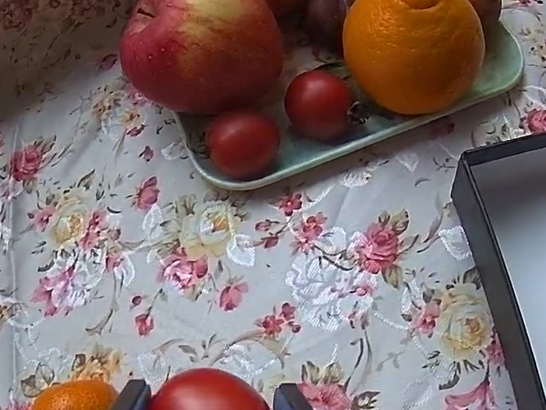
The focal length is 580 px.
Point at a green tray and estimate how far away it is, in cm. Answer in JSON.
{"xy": [505, 65], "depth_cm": 26.6}
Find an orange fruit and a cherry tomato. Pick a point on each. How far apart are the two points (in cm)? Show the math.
Orange fruit: pixel (414, 43), depth ≈ 22.4 cm
Cherry tomato: pixel (318, 100), depth ≈ 25.8 cm
Difference across the image ≈ 4.1 cm
Depth difference = 25.8 - 22.4 = 3.4 cm
Straight-line distance = √(difference across the image² + depth difference²) = √(4.1² + 3.4²) = 5.3 cm
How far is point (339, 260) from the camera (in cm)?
25.4
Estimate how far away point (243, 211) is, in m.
0.28
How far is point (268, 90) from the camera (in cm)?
27.1
